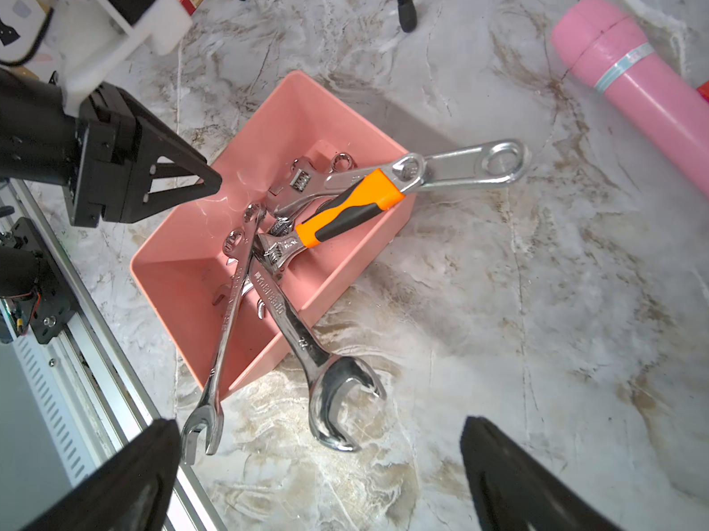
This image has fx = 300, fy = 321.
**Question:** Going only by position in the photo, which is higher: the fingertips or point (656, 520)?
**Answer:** The fingertips

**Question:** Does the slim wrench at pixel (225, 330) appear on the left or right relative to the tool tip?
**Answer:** Left

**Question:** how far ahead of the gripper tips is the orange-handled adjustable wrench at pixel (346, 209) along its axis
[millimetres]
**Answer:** Around 161 mm

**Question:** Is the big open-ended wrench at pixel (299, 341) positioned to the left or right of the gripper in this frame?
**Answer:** Left

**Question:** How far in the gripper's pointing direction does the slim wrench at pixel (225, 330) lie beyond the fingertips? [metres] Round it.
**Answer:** Around 0.13 m

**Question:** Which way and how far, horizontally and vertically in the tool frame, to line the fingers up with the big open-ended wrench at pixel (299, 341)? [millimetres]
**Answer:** Left: 16 mm and down: 40 mm

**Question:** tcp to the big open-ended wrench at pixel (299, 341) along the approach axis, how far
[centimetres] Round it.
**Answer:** Around 9 cm

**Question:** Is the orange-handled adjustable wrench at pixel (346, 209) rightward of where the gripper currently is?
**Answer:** Yes

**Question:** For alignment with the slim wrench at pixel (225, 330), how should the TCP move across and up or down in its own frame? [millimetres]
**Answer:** Left: 81 mm and down: 67 mm

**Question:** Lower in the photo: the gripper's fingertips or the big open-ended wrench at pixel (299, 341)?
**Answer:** The gripper's fingertips

